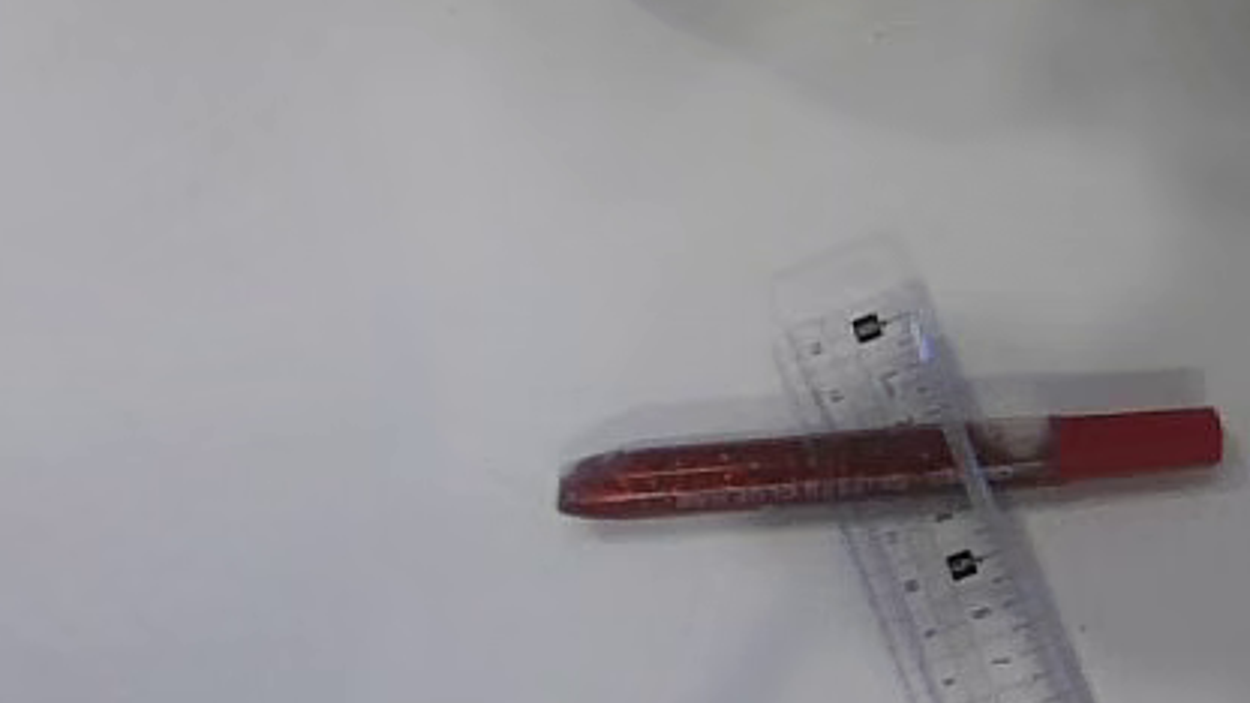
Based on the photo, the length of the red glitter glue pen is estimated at 5in.
